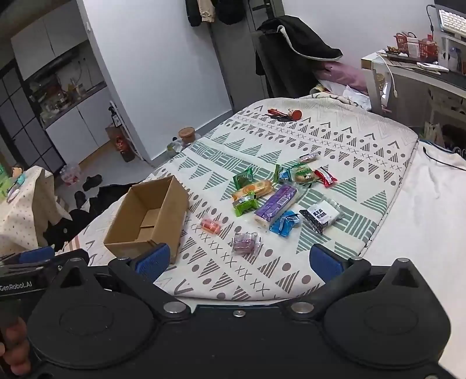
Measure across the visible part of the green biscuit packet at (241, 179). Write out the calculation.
True size ≈ 5.5 cm
Opposite edges: (234, 183), (252, 174)
Apparent size = √((252 - 234)² + (183 - 174)²) = 20 px
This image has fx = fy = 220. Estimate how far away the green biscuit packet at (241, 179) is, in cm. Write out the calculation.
Depth = focal length × true size / apparent size = 220 × 5.5 / 20 = 60.5 cm
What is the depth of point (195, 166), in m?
0.717
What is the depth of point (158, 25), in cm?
119.1
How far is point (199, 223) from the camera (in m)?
0.522
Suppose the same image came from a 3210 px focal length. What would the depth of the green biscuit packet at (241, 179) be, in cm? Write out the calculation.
Depth = focal length × true size / apparent size = 3210 × 5.5 / 20 = 882.8 cm
